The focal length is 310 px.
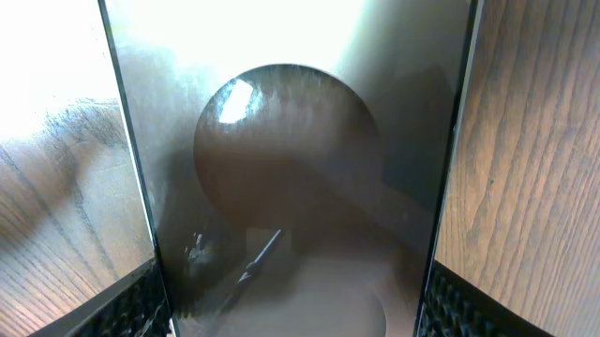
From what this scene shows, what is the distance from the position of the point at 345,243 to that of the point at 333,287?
0.049 ft

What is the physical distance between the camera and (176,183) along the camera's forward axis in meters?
0.076

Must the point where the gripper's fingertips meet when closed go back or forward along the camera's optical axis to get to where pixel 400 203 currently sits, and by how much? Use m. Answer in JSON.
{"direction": "back", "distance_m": 0.017}

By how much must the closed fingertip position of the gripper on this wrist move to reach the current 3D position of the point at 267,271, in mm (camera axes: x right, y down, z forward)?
(-9, -5, -11)

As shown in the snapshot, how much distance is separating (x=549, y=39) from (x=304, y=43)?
0.182m

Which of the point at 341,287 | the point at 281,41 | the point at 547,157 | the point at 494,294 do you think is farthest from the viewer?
the point at 494,294

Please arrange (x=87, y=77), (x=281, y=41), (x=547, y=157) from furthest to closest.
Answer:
1. (x=547, y=157)
2. (x=87, y=77)
3. (x=281, y=41)

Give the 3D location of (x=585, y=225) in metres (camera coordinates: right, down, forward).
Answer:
(0.243, 0.048, 0.258)

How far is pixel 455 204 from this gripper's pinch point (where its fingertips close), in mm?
173

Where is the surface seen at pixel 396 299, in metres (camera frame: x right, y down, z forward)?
(0.027, 0.037, 0.087)

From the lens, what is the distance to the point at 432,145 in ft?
0.240

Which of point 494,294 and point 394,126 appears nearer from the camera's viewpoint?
point 394,126

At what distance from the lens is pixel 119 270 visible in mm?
216

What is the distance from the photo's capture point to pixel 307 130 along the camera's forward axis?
0.070 meters

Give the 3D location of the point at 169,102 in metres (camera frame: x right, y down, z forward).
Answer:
(-0.030, -0.015, 0.068)

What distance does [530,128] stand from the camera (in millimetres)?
200

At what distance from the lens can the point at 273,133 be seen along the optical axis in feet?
0.229

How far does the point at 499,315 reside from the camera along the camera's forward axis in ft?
0.200

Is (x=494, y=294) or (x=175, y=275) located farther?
(x=494, y=294)

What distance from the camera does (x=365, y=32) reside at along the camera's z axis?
6.4 cm

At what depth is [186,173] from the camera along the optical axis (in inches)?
2.93

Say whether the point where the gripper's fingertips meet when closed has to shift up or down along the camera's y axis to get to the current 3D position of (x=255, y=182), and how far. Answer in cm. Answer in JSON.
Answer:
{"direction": "up", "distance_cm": 3.0}

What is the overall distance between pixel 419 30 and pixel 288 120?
1.33 inches

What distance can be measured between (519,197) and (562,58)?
0.103m

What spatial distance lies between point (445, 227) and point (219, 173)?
21.4cm

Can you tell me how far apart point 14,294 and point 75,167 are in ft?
0.407

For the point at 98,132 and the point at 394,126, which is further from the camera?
the point at 98,132
